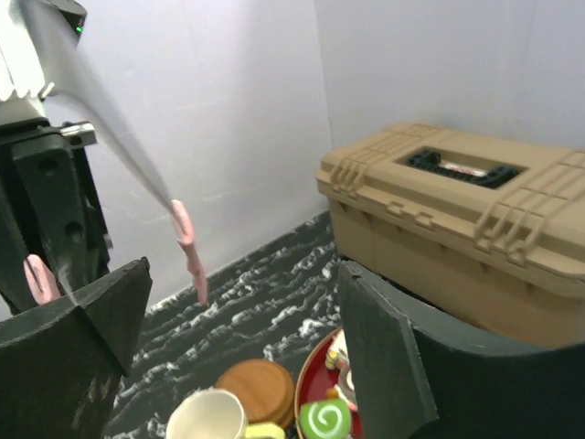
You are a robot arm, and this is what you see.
Which would be the incorrect pick if the instruction was 'take the one on the left in this view', the green swirl roll at 323,419 or the pale yellow mug at 207,416?
=> The green swirl roll.
Moving the pale yellow mug at 207,416 only sideways to close the gap with the green swirl roll at 323,419, does it go right or left?
=> Right.
